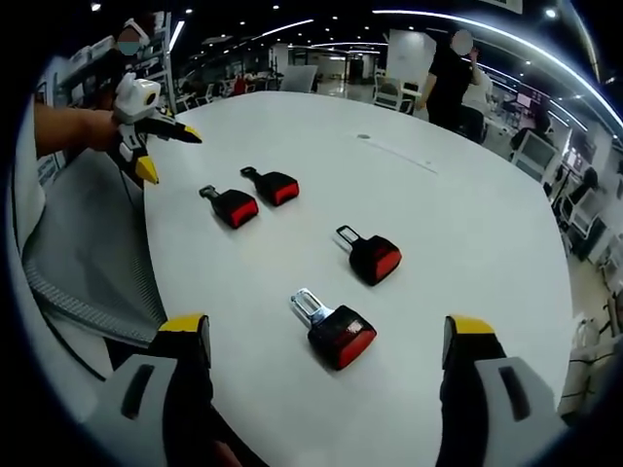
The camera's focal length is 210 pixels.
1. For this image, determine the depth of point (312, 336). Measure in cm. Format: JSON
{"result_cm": 17.3}
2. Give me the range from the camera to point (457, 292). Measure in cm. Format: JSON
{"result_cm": 22.2}
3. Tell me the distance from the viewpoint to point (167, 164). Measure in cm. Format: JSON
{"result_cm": 48.8}
